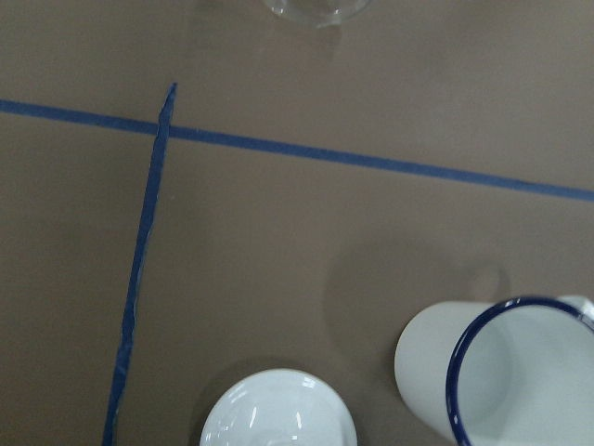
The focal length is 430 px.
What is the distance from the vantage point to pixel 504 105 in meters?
0.368

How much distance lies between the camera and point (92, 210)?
1.014ft

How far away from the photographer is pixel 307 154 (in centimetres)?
33.7

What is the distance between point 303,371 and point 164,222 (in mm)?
148

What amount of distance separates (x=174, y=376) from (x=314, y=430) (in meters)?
0.104

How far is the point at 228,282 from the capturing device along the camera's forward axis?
1.036ft

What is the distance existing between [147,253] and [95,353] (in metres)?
0.076

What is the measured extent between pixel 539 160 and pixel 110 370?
0.375 meters

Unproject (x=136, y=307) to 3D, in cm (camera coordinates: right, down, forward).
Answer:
(-11.3, 5.8, 30.5)

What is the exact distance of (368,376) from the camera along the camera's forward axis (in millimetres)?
321

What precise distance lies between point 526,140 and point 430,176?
0.311 ft

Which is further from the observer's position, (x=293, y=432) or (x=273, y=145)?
(x=273, y=145)

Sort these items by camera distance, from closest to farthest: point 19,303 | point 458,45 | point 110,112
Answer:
point 19,303, point 110,112, point 458,45

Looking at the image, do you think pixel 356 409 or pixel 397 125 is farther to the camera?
pixel 397 125

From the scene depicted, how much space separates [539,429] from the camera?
27.5 cm

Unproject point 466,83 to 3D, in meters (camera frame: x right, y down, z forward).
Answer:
(0.144, -0.120, 0.366)

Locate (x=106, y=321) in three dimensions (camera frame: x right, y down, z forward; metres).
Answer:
(-0.133, 0.068, 0.300)

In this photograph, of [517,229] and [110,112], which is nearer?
[110,112]

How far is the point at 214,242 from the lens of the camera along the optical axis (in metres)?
0.318

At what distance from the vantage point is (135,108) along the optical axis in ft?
1.060

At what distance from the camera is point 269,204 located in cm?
32.8

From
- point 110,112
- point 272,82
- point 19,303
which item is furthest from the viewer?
point 272,82

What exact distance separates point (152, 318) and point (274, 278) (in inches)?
3.57
